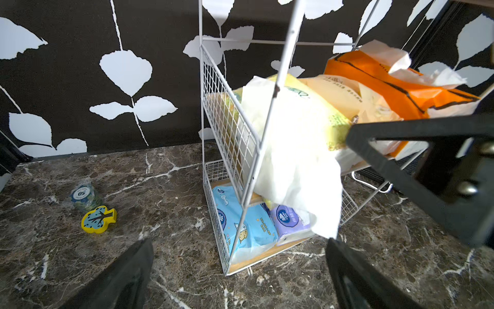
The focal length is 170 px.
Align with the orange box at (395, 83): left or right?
Right for the orange box at (395, 83).
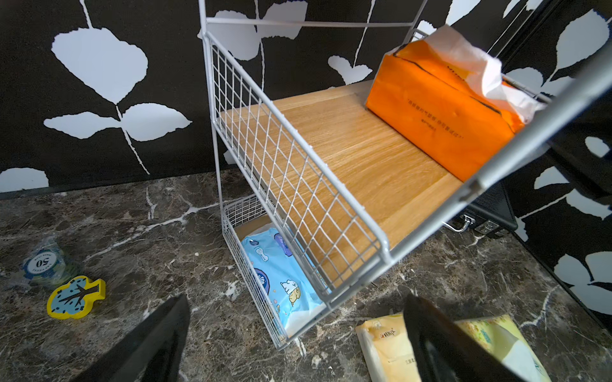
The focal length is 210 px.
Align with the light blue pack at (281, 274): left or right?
Left for the light blue pack at (281, 274).
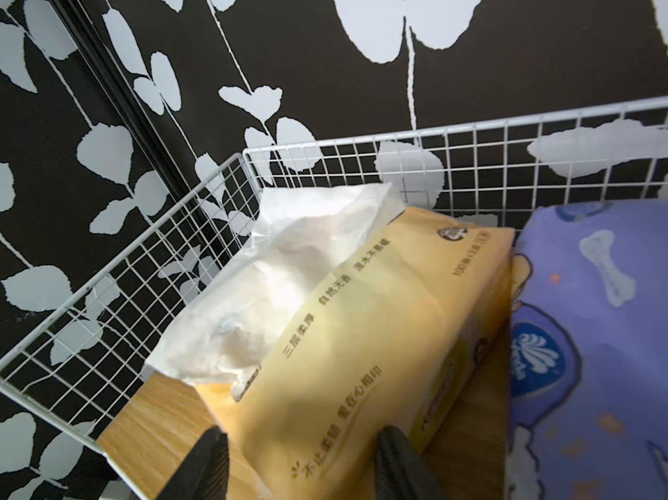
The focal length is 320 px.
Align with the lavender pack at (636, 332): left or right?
Right for the lavender pack at (636, 332).
